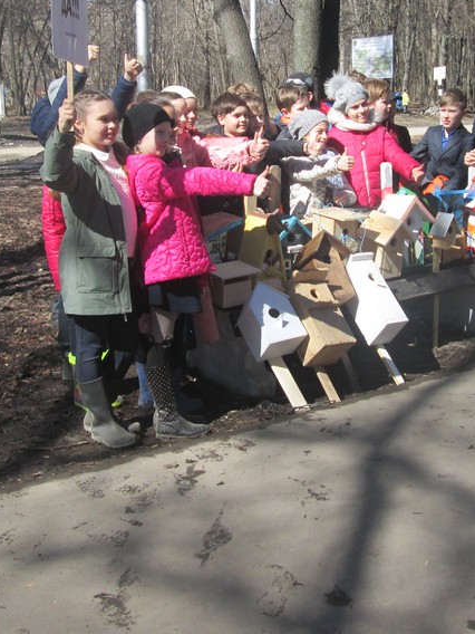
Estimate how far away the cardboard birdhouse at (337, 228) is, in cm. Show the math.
Opposite edges: (302, 220), (359, 232)
Actual size ≈ 35.0 cm
Size in the image = √((359 − 302)² + (232 − 220)²) = 58 px
Focal length ≈ 890 px
Distance from the camera = focal length × actual size ÷ size in the image = 890 × 35.0 ÷ 58 = 537.1 cm
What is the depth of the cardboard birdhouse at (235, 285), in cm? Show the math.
Opposite edges: (235, 260), (235, 309)
Actual size ≈ 26.4 cm
Size in the image = 309 − 260 = 49 px
Distance from the camera = focal length × actual size ÷ size in the image = 890 × 26.4 ÷ 49 = 479.5 cm
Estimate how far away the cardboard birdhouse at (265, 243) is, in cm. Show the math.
Opposite edges: (257, 210), (273, 284)
Actual size ≈ 41.8 cm
Size in the image = √((273 − 257)² + (284 − 210)²) = 76 px
Distance from the camera = focal length × actual size ÷ size in the image = 890 × 41.8 ÷ 76 = 489.5 cm
